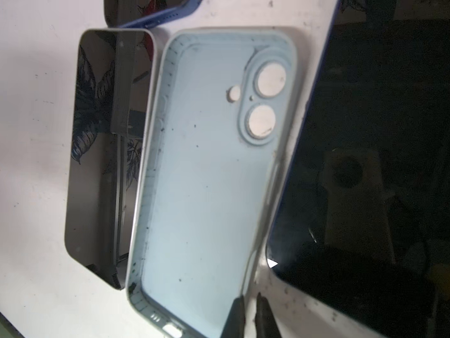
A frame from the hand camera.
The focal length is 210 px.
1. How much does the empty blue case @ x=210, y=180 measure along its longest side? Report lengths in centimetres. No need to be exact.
16
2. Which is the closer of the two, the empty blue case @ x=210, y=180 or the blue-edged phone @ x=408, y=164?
blue-edged phone
